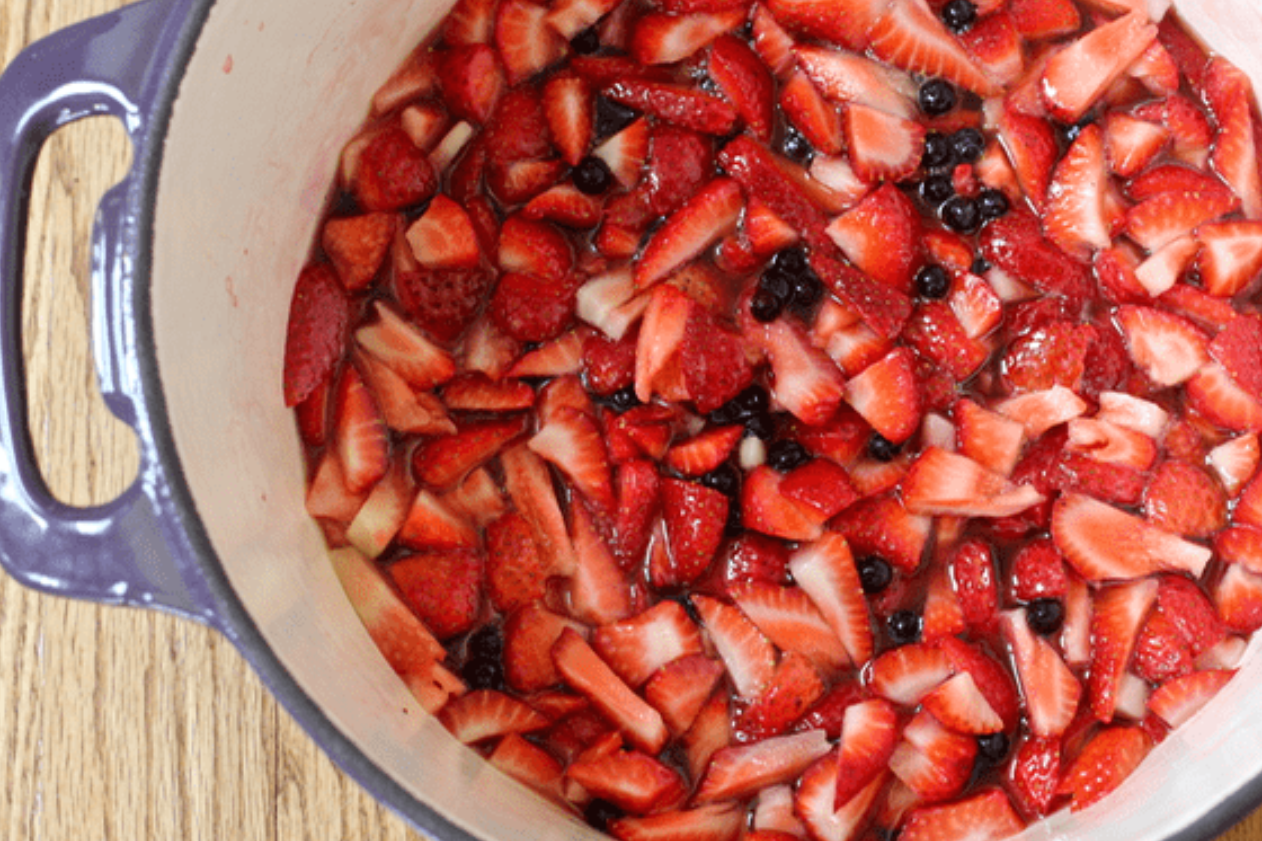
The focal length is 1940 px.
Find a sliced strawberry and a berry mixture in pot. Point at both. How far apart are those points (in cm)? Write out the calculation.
Sliced strawberry: at (1118, 542), depth ~ 38.6 cm
Berry mixture in pot: at (816, 373), depth ~ 39.2 cm
Difference across the image ~ 6.9 cm
Depth difference = 39.2 - 38.6 = 0.6 cm
Straight-line distance = sqrt(difference across the image**2 + depth difference**2) = sqrt(6.9**2 + 0.6**2) = 6.9 cm
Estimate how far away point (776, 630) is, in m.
0.385
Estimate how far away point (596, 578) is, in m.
0.388
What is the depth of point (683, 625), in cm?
38.3
